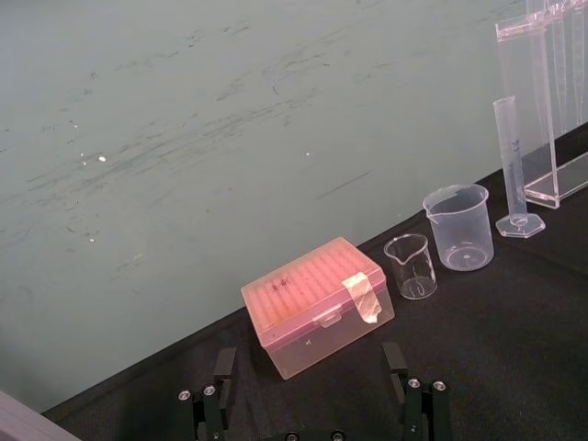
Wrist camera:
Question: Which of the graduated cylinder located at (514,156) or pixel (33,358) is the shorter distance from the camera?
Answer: the graduated cylinder located at (514,156)

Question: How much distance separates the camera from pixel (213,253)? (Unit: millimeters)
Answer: 671mm

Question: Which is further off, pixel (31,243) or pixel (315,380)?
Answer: pixel (31,243)

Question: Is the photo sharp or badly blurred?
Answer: Fairly sharp, slightly grainy

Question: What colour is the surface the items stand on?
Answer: Black

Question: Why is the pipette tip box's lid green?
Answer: The box's lid isn't green; it's pink.

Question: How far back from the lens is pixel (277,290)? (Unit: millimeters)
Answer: 363mm

